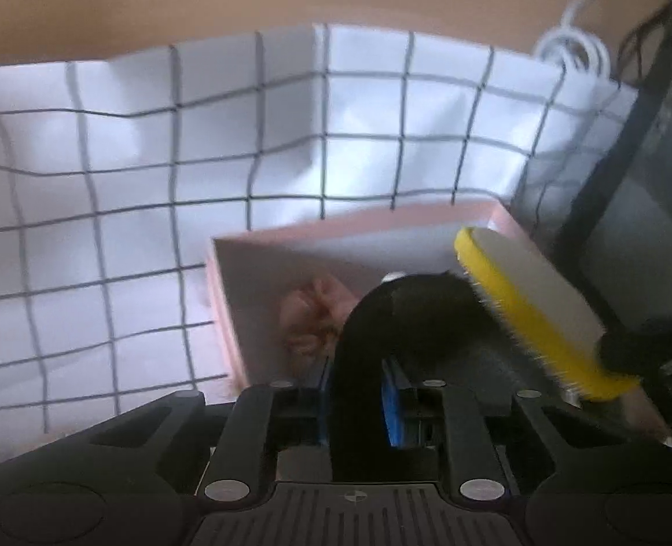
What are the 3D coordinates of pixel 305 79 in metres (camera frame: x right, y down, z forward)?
(-0.018, -0.108, 0.226)

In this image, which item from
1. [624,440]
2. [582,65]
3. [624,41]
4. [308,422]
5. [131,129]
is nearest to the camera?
[624,440]

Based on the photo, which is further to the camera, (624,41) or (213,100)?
(624,41)

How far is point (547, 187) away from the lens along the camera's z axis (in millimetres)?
312

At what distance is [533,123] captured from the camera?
0.251 meters

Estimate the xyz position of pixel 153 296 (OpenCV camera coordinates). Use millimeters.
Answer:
(-109, 15, 243)

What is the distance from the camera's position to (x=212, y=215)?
257mm

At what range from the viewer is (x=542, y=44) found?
23.0 centimetres

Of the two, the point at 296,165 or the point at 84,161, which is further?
the point at 296,165

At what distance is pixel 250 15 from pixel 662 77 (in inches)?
9.99

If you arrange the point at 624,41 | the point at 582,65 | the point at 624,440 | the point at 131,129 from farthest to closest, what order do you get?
the point at 624,41
the point at 582,65
the point at 131,129
the point at 624,440

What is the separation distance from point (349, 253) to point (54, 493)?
224 mm

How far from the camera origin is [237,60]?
0.189 meters

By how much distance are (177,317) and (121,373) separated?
50 mm

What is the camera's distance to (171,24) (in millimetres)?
185

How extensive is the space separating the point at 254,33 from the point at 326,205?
0.119 metres

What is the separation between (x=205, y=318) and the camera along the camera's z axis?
0.262 meters

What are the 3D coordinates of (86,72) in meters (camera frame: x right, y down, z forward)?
(-0.105, -0.082, 0.145)

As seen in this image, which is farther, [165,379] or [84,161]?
[165,379]

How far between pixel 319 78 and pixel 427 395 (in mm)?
196

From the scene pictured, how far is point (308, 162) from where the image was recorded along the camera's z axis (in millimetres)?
263

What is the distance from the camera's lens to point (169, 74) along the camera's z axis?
0.168 meters

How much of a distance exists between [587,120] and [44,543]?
12.91 inches
